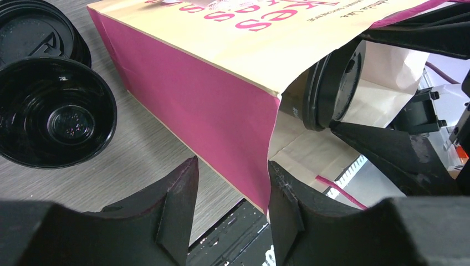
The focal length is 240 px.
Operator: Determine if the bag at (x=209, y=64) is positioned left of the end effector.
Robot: yep
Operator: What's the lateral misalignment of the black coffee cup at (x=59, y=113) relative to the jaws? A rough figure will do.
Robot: 19 centimeters left
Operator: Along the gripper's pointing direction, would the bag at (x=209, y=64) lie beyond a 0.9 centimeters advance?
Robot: yep
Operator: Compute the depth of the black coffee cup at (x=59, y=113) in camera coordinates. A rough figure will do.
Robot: around 26 centimeters
